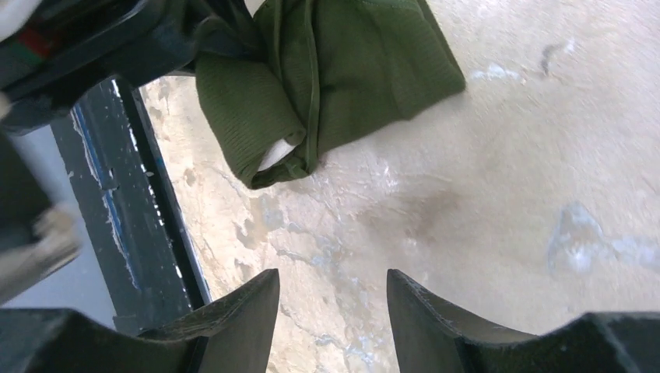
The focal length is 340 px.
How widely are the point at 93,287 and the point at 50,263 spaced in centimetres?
35.2

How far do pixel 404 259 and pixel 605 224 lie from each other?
0.090m

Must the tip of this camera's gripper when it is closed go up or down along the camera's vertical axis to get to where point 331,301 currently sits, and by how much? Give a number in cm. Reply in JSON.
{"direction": "down", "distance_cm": 3.4}

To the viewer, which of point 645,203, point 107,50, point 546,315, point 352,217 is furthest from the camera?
point 352,217

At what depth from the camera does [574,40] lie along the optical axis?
131mm

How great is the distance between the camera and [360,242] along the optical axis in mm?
195

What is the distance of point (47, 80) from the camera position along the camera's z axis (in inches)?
3.73

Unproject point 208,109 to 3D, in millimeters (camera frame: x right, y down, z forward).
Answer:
(-65, -42, 173)

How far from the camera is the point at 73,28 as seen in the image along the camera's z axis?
0.294 feet

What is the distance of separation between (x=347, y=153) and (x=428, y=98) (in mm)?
53

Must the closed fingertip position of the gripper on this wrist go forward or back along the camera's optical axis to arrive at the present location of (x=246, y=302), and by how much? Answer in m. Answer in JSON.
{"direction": "back", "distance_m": 0.051}

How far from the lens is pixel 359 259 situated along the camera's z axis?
0.197 m

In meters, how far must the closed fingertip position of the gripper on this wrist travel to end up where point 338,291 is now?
0.069

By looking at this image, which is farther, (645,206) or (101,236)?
(101,236)

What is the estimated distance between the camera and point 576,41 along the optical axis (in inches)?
5.16

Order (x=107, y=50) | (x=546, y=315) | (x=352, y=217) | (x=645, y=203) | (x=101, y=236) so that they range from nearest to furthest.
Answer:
1. (x=107, y=50)
2. (x=645, y=203)
3. (x=546, y=315)
4. (x=352, y=217)
5. (x=101, y=236)

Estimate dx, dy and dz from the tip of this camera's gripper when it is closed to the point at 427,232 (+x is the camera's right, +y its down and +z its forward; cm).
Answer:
(5.0, -1.4, 2.9)

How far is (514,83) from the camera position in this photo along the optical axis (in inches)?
5.65

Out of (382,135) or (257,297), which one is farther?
(382,135)

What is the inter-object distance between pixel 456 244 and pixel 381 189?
4.7cm

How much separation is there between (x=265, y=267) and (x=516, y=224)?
15.9 cm

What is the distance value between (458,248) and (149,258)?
0.258 metres

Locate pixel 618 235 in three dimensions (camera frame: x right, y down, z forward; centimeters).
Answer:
(11.6, 1.8, 13.7)

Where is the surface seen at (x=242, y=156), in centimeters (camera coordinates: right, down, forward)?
(-4.7, -1.7, 17.0)

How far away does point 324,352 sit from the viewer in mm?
225

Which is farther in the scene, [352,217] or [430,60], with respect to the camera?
[352,217]

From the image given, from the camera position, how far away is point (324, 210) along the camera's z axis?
0.664 ft
